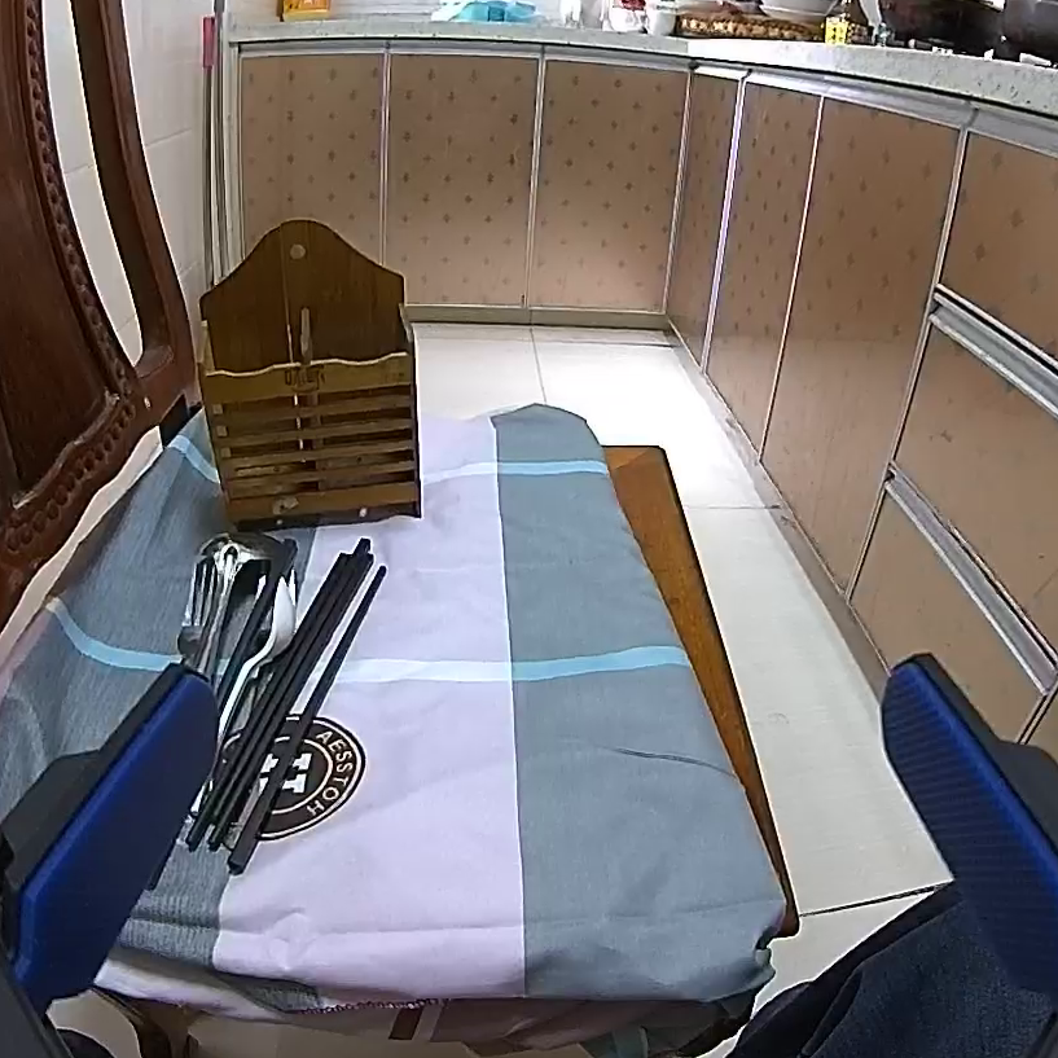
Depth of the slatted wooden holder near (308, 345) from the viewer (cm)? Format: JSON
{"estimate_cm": 48.8}

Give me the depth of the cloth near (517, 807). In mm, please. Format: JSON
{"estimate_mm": 340}

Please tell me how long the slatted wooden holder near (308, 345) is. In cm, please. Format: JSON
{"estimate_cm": 20.5}

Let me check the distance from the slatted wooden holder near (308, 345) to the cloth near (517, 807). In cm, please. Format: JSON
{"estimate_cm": 30.6}

